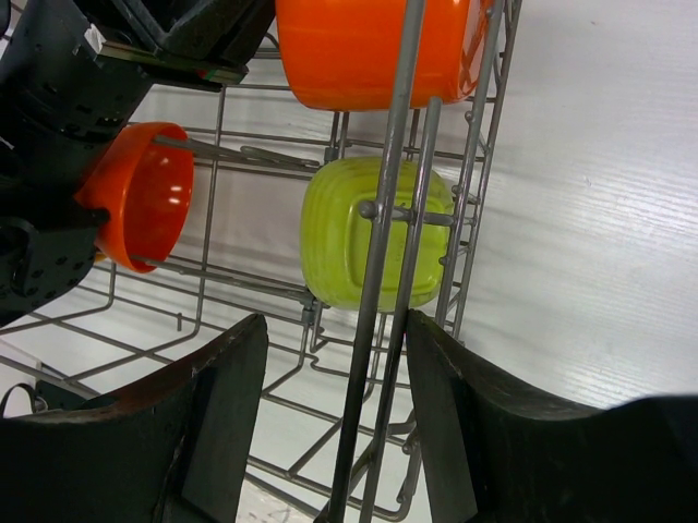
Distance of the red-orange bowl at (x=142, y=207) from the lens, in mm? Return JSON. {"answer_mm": 329}
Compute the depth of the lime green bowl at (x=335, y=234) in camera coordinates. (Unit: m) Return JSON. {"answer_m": 0.241}
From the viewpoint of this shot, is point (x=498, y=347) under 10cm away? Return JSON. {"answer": false}
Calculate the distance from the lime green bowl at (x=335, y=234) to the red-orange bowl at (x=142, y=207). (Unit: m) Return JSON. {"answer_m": 0.177}
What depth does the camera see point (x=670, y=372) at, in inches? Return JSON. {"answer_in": 11.4}
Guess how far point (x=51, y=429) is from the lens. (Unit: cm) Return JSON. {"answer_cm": 4.3}
